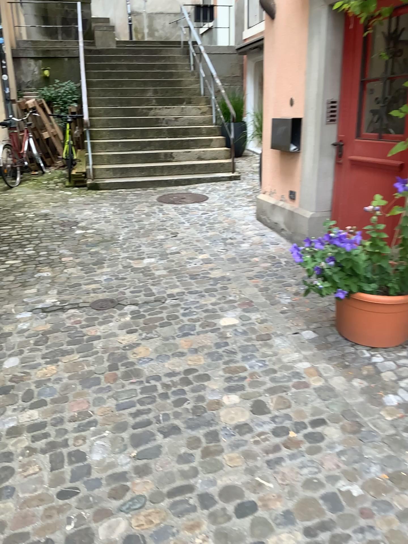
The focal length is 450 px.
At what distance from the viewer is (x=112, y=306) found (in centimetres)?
319

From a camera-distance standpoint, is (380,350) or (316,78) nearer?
(380,350)

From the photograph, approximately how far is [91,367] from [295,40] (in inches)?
127

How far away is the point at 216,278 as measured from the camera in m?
3.57

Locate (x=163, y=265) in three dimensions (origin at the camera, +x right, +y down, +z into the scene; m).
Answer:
(-0.34, 0.00, 3.84)

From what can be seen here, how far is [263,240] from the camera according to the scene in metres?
4.38

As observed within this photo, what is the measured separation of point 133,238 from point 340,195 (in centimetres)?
200

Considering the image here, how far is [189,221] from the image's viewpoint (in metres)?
4.97

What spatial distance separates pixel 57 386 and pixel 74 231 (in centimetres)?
262

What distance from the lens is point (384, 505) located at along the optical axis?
1697mm

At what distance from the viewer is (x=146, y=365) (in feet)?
8.34

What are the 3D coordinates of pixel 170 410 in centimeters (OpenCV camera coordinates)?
(-16, 70, 220)

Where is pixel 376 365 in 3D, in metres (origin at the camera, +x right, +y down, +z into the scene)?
(0.95, 0.55, 2.48)

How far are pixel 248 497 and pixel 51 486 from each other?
792 millimetres

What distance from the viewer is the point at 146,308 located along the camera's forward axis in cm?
315

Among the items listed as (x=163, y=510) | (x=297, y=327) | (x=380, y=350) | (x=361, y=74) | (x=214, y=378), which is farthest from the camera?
(x=361, y=74)

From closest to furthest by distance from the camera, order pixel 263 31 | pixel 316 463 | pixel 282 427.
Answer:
pixel 316 463 → pixel 282 427 → pixel 263 31

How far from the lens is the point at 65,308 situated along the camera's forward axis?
317 centimetres

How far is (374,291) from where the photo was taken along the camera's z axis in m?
2.51

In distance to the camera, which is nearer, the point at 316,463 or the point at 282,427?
the point at 316,463

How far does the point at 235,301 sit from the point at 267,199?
1.81 metres

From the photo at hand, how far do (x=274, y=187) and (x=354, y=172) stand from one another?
1.07 meters
